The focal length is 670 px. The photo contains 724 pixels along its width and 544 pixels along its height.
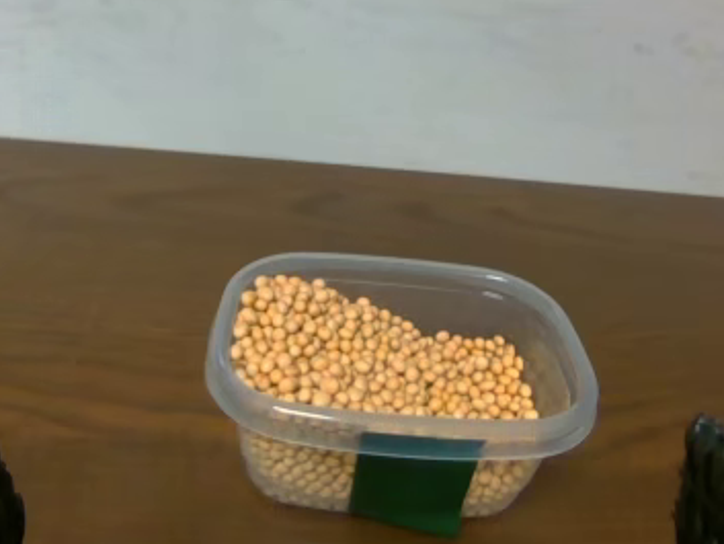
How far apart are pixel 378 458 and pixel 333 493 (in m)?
0.035

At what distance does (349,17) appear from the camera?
21.77 inches

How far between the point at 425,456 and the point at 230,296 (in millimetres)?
110

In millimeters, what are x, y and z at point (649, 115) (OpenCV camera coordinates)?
(261, -142, 615)

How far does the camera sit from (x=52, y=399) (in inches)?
12.91

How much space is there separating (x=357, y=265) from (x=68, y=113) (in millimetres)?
381

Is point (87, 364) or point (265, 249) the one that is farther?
point (265, 249)

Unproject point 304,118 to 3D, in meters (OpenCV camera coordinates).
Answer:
(-0.052, -0.138, 0.594)

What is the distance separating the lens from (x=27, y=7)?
1.733 feet

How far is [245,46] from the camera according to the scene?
0.558 m

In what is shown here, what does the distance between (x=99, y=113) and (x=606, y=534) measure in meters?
0.510

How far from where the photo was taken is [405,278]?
335mm

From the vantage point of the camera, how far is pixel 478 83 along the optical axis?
58.9cm

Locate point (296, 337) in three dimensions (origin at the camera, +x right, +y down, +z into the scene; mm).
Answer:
(-28, 28, 282)

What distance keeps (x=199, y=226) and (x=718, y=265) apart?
0.400 meters

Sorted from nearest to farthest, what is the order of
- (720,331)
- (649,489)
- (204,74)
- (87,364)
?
(649,489) → (87,364) → (720,331) → (204,74)

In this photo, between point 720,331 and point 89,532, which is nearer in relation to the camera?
point 89,532

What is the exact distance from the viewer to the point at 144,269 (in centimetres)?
43.3

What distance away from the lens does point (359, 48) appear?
567 millimetres

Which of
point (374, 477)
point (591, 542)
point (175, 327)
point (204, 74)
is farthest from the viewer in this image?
point (204, 74)

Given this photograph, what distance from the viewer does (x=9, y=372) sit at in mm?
340

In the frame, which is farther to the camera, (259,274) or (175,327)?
(175,327)

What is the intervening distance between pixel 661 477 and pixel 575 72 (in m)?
0.379
